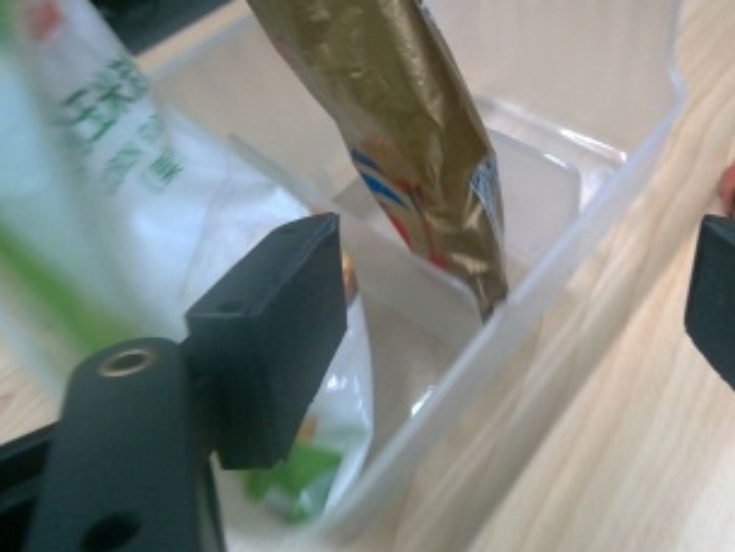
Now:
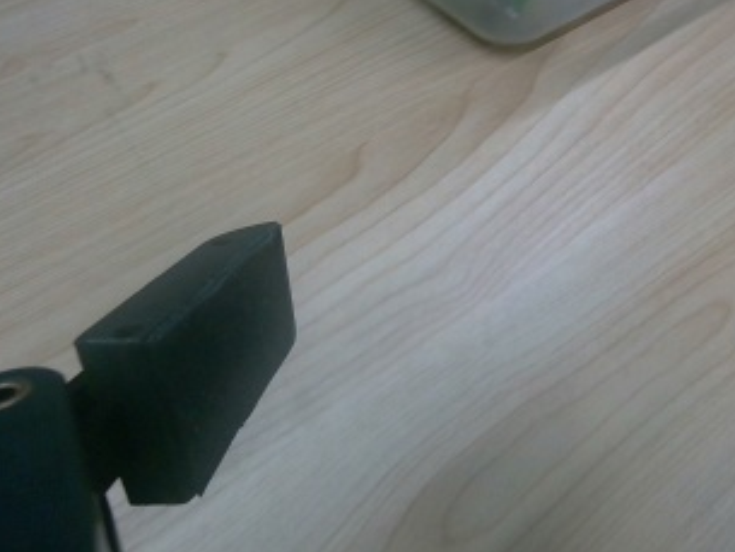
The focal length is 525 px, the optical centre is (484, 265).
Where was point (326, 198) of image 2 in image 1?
out of view
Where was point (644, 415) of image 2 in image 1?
out of view
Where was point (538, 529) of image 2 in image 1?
out of view
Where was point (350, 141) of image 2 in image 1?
out of view
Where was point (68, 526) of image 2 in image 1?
on the gripper
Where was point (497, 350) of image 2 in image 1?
out of view
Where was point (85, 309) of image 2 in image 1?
out of view
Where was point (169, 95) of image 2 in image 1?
out of view
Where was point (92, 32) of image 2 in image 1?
out of view
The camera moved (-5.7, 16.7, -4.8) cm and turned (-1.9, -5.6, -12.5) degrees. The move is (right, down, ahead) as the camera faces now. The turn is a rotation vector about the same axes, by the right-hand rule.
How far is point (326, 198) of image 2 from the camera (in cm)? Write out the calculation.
Same point in image 1: out of view, so can't triangulate
Depth: about 18.8 cm
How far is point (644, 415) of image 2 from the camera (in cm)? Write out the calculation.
Same point in image 1: out of view, so can't triangulate
Depth: about 14.0 cm
